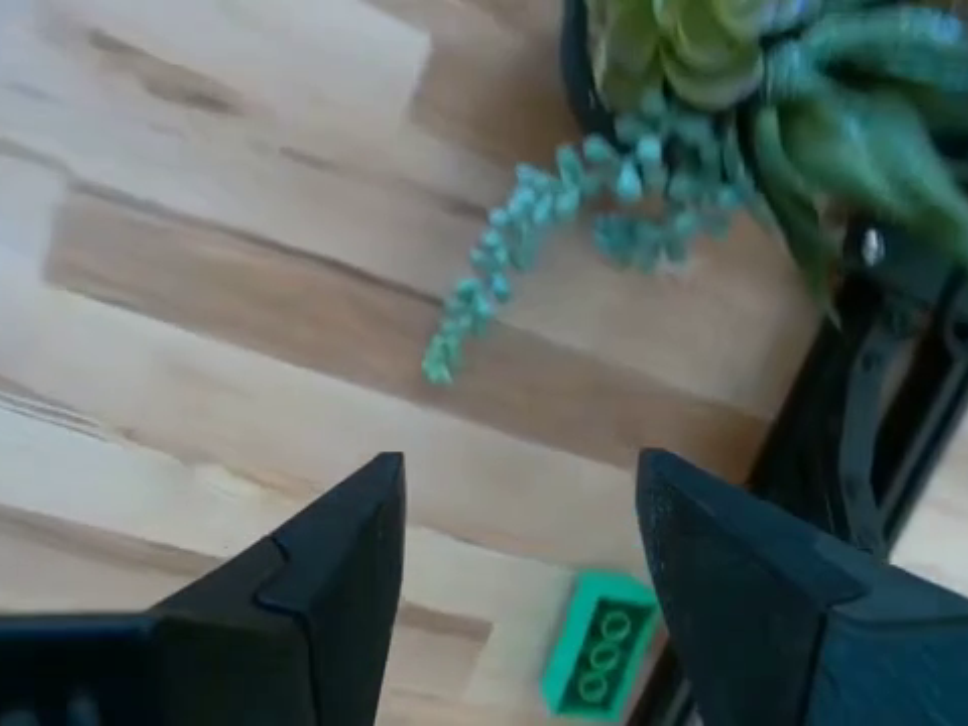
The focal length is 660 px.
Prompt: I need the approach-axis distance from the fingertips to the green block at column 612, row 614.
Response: 13.3 cm

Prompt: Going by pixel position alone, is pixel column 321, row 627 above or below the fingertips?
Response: below

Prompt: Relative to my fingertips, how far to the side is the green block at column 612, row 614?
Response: right: 5.3 cm

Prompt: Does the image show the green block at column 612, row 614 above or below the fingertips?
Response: below

